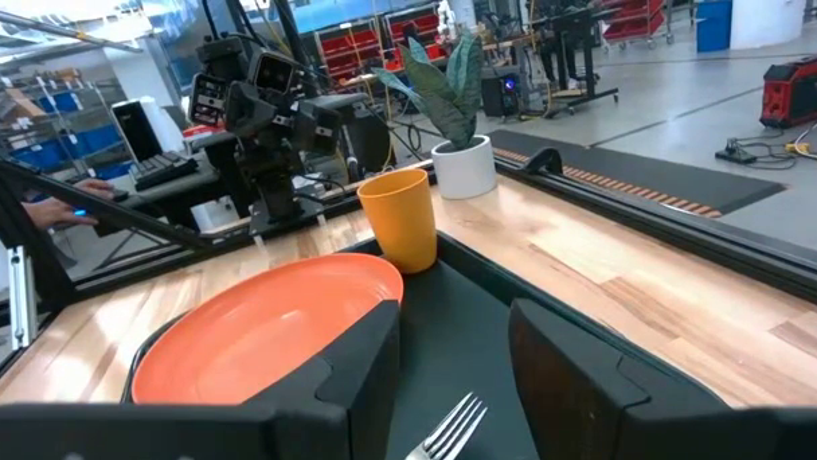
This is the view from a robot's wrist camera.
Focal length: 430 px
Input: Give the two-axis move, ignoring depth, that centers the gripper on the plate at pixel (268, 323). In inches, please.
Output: Left: 6.6 in, down: 7.5 in.
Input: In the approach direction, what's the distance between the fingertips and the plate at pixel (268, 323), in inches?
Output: About 12.3 in.
